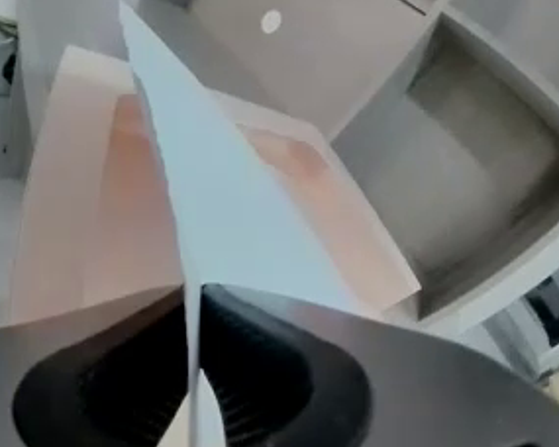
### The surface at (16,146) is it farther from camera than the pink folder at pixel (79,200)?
yes

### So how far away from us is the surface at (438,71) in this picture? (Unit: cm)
39.8 centimeters

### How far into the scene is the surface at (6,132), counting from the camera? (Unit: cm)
62.0 centimeters

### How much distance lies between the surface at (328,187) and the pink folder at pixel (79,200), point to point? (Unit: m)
0.255 meters

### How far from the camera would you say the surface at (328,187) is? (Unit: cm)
33.4 centimeters

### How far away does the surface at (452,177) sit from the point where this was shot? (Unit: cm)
43.5 centimeters

